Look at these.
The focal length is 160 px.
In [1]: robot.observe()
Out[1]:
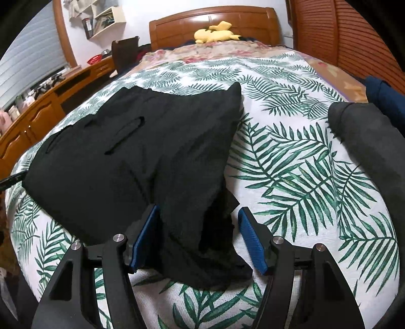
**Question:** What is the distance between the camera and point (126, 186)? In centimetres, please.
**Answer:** 14.0 centimetres

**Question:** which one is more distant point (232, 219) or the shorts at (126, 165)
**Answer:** the shorts at (126, 165)

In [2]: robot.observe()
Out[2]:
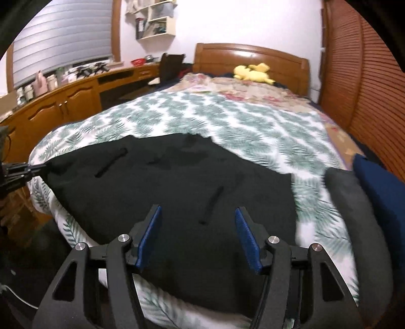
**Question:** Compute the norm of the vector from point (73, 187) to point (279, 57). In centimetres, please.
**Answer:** 209.9 centimetres

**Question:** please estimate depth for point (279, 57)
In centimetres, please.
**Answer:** 130.9 centimetres

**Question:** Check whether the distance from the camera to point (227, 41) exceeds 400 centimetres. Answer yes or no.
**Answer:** no

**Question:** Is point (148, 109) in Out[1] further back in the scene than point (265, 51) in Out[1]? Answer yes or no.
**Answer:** no

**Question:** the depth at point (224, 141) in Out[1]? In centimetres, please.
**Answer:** 15.1 centimetres

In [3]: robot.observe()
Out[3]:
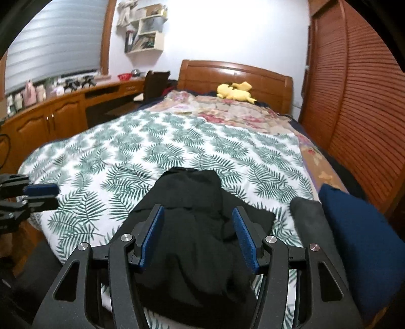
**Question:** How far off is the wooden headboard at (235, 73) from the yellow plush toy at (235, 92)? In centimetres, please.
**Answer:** 32.4 centimetres

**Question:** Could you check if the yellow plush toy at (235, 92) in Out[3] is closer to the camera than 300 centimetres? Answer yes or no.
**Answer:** yes

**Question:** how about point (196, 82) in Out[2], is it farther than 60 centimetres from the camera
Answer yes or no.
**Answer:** yes

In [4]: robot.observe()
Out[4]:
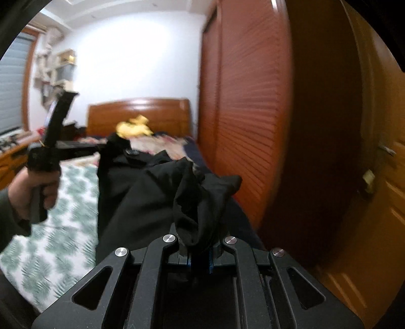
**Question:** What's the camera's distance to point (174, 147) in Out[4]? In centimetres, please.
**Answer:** 146.6 centimetres

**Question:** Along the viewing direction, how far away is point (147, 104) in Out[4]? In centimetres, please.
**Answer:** 186.5 centimetres

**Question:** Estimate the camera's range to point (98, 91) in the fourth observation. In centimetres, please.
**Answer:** 169.5 centimetres

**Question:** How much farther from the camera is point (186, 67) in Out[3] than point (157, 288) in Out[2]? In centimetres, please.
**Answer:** 161.1 centimetres

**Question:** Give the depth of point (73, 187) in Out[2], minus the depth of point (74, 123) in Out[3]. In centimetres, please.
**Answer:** -80.5 centimetres

